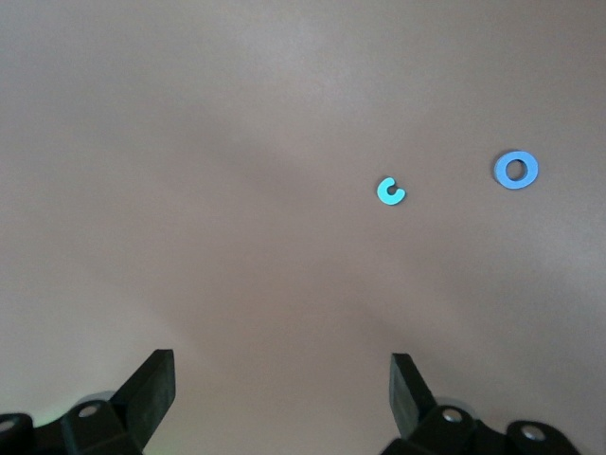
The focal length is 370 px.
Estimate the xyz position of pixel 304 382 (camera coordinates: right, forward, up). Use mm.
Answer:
(-2, 418, -172)

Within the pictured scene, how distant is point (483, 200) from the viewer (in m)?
0.333

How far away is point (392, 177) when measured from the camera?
35.0 centimetres

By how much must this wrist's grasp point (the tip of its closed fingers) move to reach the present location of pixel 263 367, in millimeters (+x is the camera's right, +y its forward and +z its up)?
(-39, 264, -96)

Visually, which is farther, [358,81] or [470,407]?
[470,407]

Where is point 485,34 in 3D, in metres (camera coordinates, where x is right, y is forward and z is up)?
(0.152, 0.308, 0.167)

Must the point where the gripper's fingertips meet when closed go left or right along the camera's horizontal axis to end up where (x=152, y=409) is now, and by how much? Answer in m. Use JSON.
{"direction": "left", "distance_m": 0.044}

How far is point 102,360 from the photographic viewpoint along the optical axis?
49.4 centimetres

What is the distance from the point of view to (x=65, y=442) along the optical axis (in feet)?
0.311

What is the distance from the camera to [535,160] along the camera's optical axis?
0.311 metres

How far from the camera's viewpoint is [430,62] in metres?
0.324

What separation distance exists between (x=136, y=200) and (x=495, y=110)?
1.274 feet

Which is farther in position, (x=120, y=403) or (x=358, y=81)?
(x=358, y=81)

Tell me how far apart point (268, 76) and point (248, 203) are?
5.12 inches

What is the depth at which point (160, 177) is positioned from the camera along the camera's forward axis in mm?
417

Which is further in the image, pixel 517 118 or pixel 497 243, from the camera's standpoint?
pixel 497 243

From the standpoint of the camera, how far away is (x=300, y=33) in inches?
13.70

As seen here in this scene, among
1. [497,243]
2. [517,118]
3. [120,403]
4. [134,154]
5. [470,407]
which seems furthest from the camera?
[134,154]

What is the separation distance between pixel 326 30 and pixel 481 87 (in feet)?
0.491

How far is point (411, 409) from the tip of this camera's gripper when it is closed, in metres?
0.063

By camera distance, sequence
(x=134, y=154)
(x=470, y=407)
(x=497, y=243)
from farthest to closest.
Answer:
1. (x=134, y=154)
2. (x=470, y=407)
3. (x=497, y=243)

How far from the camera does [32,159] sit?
0.461 meters

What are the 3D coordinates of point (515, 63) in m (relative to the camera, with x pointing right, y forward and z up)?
(0.177, 0.307, 0.141)

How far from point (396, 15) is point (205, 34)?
0.621 ft

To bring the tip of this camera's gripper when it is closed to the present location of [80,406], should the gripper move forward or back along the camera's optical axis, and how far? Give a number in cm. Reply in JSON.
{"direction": "back", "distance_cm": 6.2}

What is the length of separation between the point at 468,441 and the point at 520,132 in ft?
0.977

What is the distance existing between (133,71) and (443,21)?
0.322 m
